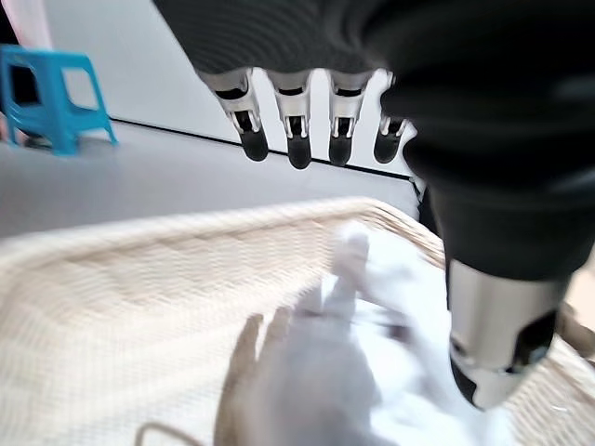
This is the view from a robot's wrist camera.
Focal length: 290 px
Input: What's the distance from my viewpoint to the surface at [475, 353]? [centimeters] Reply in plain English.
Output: The surface at [475, 353] is at a depth of 8.4 cm.
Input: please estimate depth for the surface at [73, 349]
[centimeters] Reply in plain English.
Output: The range from the camera to the surface at [73, 349] is 20.3 cm.
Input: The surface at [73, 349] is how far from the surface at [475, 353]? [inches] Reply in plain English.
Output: The vector from the surface at [475, 353] to the surface at [73, 349] has a length of 9.6 in.
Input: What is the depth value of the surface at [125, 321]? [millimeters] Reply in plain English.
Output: The z-distance from the camera to the surface at [125, 321] is 227 mm.
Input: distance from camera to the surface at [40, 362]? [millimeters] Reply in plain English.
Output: In camera coordinates, the surface at [40, 362] has a depth of 185 mm.
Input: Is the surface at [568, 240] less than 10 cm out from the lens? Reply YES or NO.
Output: YES
